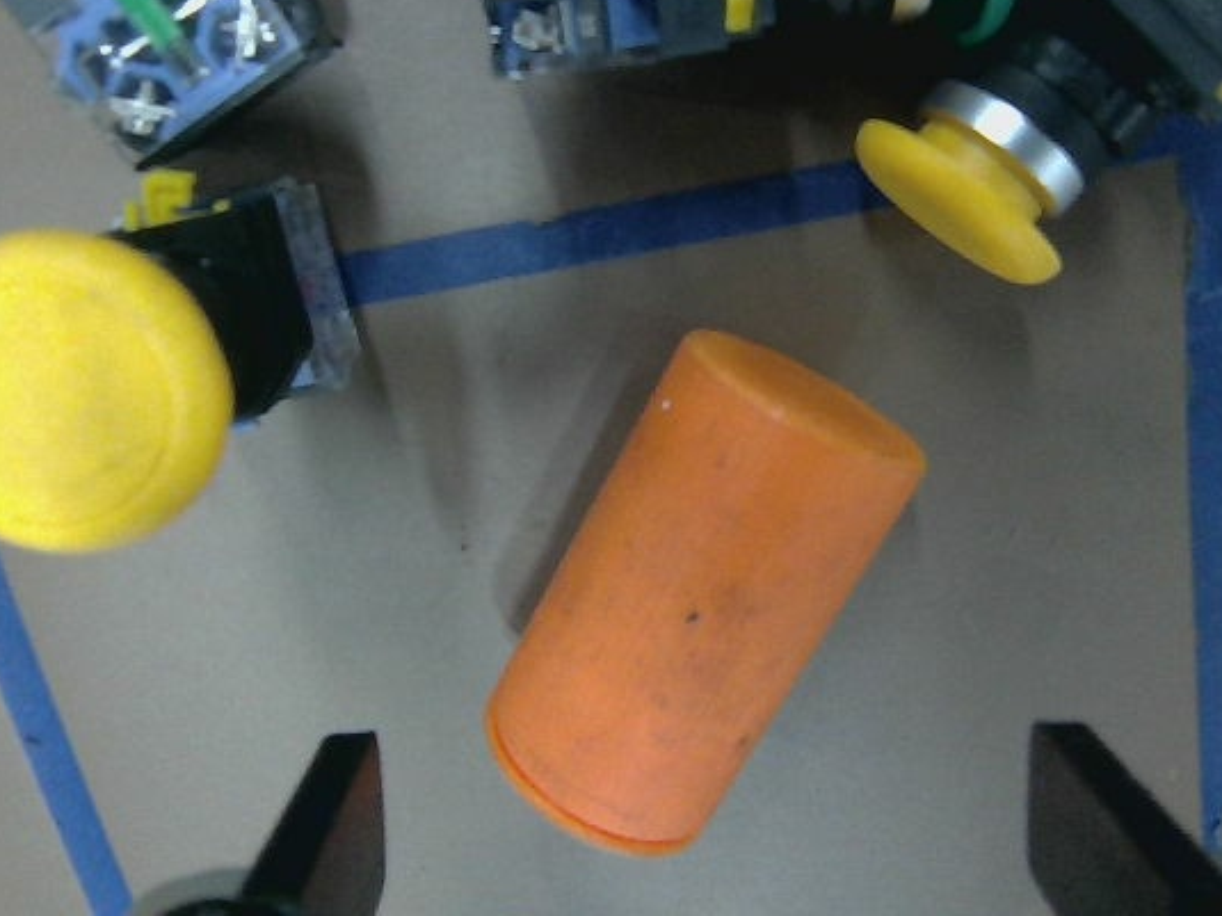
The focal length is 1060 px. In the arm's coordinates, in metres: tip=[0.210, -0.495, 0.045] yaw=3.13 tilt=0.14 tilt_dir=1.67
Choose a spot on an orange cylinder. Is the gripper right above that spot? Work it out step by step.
Orange cylinder: pixel (702, 595)
Where the gripper would land: (690, 711)
Offset right in the image ≈ 0.002 m
Offset up in the image ≈ 0.021 m
Image right, in the arm's axes = (cos(yaw), sin(yaw)) = (cos(3.13), sin(3.13)) = (-1.000, 0.012)
Image up, in the arm's axes = (-sin(yaw), cos(yaw)) = (-0.012, -1.000)
Move = offset right × image right + offset up × image up = 0.002 × (-1.000, 0.012) + 0.021 × (-0.012, -1.000) = (-0.002, -0.021) m
New position = tip + move = (0.210, -0.495) + (-0.002, -0.021) = (0.208, -0.516) m
Length of the move = √((-0.002)² + (-0.021)²) = 0.021 m
Lined up (within 0.02 m)? 0.021 ≥ 0.02, so no
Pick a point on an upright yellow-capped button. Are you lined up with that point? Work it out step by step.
Upright yellow-capped button: pixel (62, 389)
Where the gripper would land: (690, 711)
Offset right in the image ≈ -0.072 m
Offset up in the image ≈ 0.066 m
Image right, in the arm's axes = (cos(yaw), sin(yaw)) = (cos(3.13), sin(3.13)) = (-1.000, 0.012)
Image up, in the arm's axes = (-sin(yaw), cos(yaw)) = (-0.012, -1.000)
Move = offset right × image right + offset up × image up = -0.072 × (-1.000, 0.012) + 0.066 × (-0.012, -1.000) = (0.071, -0.067) m
New position = tip + move = (0.210, -0.495) + (0.071, -0.067) = (0.281, -0.562) m
Length of the move = √(0.071² + (-0.067)²) = 0.098 m
Lined up (within 0.02 m)? 0.098 ≥ 0.02, so no
